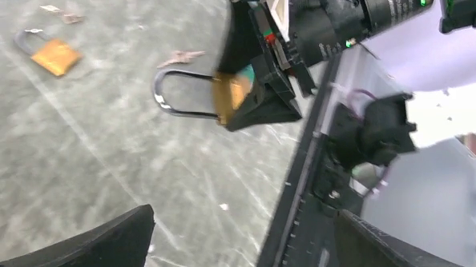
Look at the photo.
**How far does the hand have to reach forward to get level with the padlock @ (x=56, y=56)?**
I'd say 23.5 cm.

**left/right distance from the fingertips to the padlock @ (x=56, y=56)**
21.6 cm left, more or less.

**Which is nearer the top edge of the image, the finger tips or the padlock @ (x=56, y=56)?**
The padlock @ (x=56, y=56) is nearer the top of the image than the finger tips.

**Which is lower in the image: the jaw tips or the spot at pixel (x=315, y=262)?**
The spot at pixel (x=315, y=262) is lower in the image.

